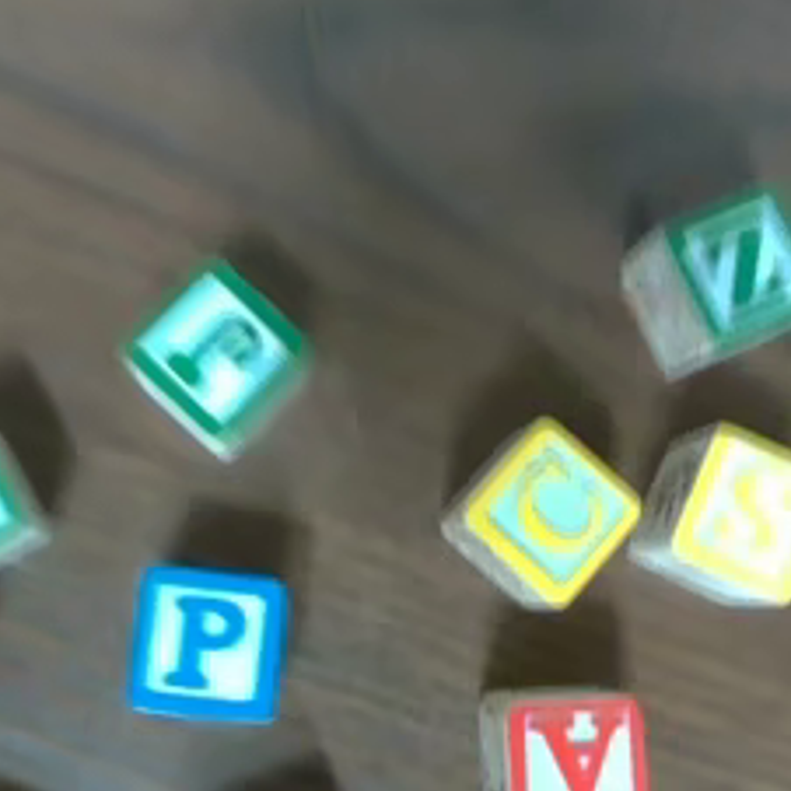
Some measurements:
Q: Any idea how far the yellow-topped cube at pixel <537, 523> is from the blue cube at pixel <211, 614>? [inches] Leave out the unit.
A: 2.8
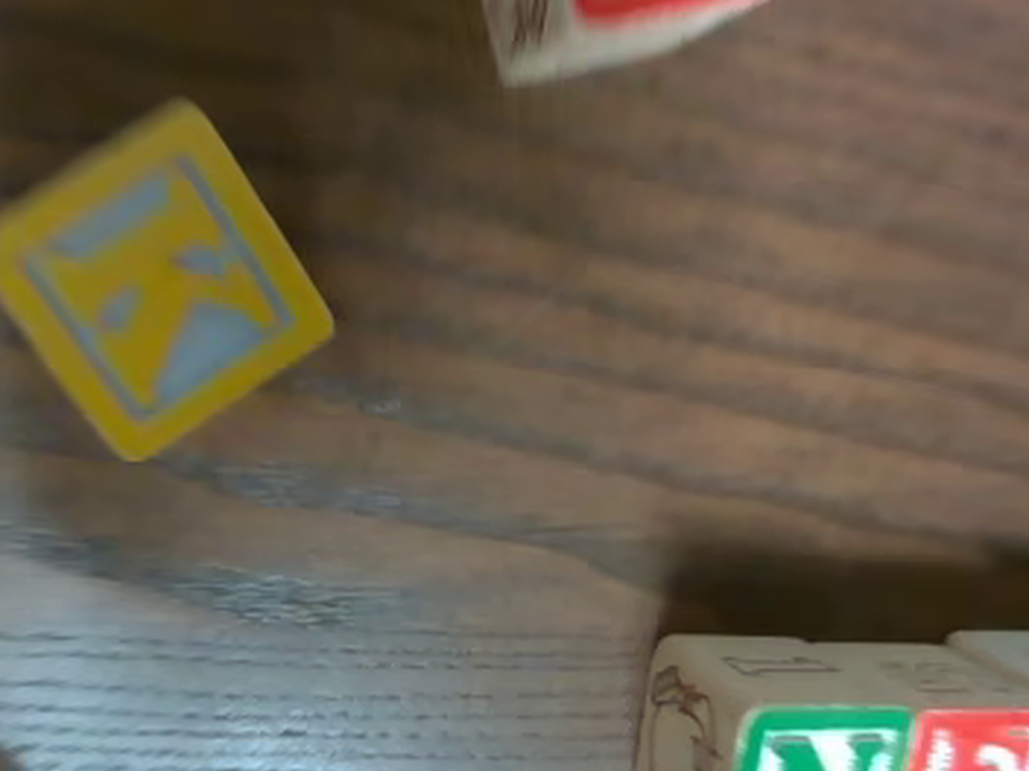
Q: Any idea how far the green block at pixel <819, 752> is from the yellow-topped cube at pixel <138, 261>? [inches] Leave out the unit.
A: 4.6
